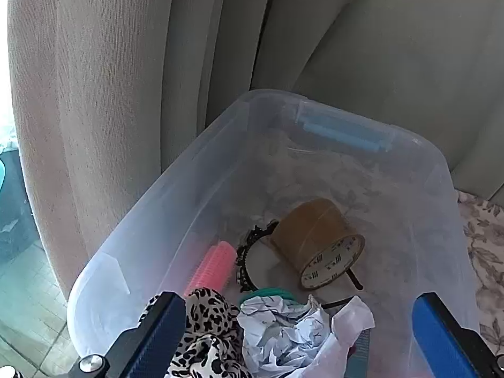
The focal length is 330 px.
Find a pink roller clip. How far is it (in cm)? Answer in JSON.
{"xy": [213, 271], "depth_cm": 25.3}
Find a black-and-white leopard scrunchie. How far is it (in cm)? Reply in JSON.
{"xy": [207, 355], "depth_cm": 15.7}
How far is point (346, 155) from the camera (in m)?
0.348
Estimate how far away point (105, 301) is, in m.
0.139
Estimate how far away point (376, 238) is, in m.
0.436
